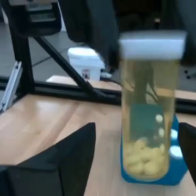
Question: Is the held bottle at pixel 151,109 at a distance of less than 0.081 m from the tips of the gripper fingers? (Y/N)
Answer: Y

